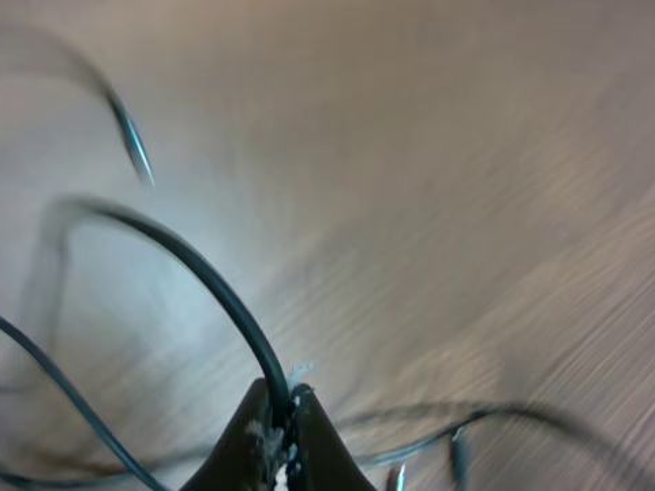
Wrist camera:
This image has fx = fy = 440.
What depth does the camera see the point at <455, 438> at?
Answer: 0.358m
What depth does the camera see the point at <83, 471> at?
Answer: 0.251m
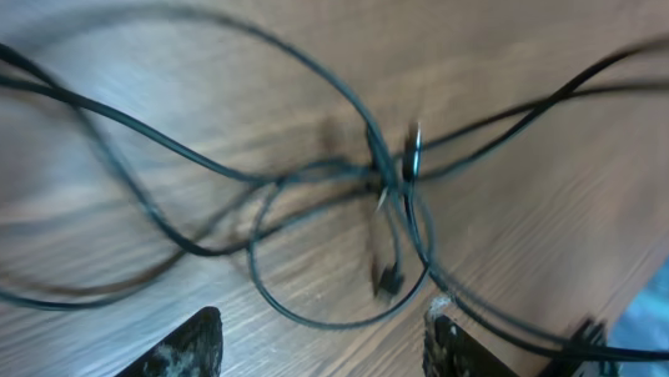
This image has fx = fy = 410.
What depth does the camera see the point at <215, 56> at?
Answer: 0.204m
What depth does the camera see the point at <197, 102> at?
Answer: 0.202m
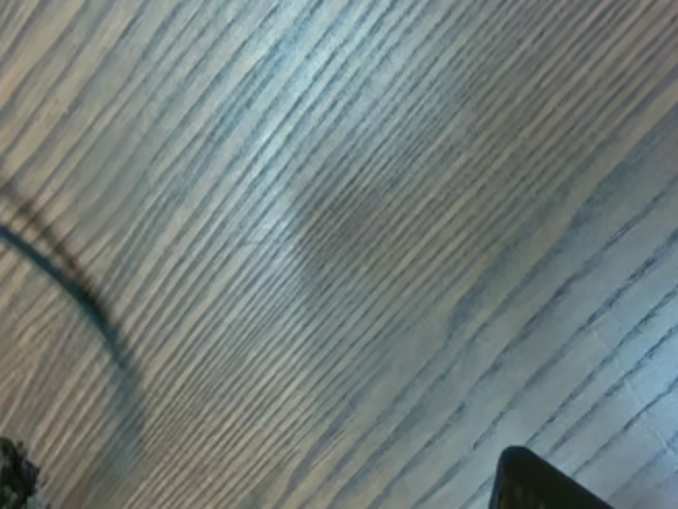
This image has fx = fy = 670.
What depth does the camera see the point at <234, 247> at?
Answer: 0.217m
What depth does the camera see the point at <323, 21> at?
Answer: 0.197m
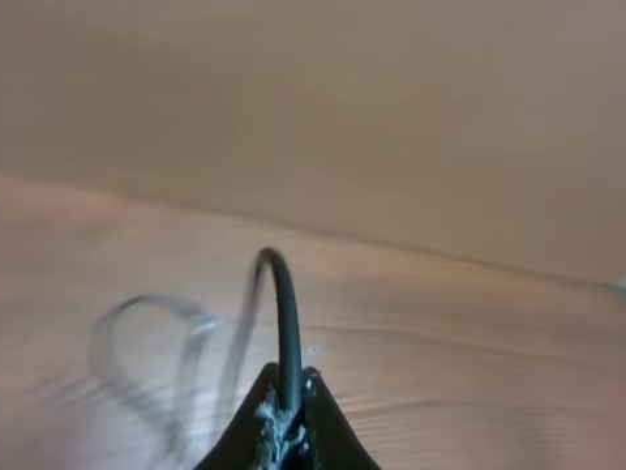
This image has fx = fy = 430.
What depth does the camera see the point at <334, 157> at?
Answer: 0.554m
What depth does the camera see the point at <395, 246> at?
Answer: 0.742m
